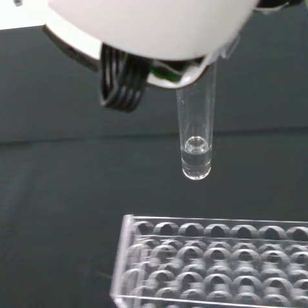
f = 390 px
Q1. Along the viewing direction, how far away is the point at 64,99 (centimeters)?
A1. The point at 64,99 appears at a camera distance of 64.9 centimeters.

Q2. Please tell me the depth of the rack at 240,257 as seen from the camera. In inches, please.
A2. In this image, the depth of the rack at 240,257 is roughly 16.2 inches.

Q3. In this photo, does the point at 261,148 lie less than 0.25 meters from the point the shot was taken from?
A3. Nope.

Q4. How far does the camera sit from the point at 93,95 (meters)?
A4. From the viewpoint of this photo, the point at 93,95 is 0.645 meters away.

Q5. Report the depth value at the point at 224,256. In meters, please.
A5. From where the picture was taken, the point at 224,256 is about 0.415 meters away.

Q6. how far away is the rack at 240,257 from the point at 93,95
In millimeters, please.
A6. Measured in 3D, the distance from the point at 93,95 to the rack at 240,257 is 363 millimeters.

